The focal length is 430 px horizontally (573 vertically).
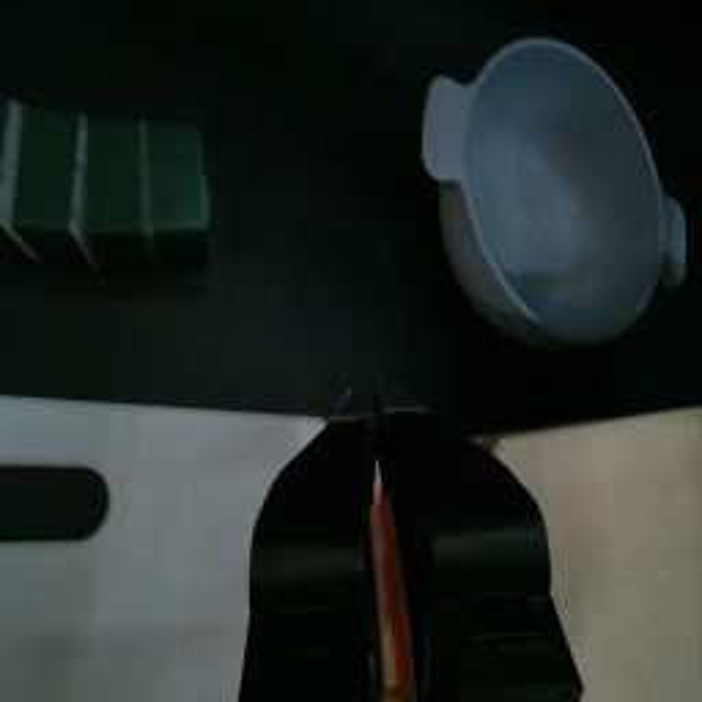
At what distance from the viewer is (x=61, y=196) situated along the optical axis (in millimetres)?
164

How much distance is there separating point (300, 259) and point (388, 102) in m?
0.09

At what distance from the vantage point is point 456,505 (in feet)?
0.25

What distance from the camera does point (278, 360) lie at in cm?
20.8

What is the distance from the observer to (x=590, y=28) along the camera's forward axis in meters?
0.31

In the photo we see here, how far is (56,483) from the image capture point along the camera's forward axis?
0.572 feet

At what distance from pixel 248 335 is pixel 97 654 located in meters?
0.12

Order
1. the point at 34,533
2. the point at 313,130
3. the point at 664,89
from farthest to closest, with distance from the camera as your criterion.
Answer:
1. the point at 664,89
2. the point at 313,130
3. the point at 34,533

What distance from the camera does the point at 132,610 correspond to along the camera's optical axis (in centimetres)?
17.5

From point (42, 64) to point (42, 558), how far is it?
0.16 metres

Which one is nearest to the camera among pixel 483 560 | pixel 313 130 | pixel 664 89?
pixel 483 560

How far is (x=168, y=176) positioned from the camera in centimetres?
17.7

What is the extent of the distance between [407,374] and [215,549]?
112 millimetres

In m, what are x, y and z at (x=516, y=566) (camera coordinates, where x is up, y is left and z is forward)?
(-0.027, -0.027, 0.070)

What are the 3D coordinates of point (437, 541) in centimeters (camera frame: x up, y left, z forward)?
(-2.4, -1.4, 7.2)

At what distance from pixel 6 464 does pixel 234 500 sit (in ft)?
0.29

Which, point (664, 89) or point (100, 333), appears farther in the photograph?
point (664, 89)

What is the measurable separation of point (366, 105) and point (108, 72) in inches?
5.14

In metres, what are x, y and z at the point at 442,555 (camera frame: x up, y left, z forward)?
(-0.025, -0.015, 0.070)

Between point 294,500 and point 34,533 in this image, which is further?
point 34,533

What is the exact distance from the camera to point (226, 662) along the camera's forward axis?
0.599 ft

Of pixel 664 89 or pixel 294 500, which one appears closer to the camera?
pixel 294 500

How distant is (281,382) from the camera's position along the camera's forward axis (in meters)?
0.21
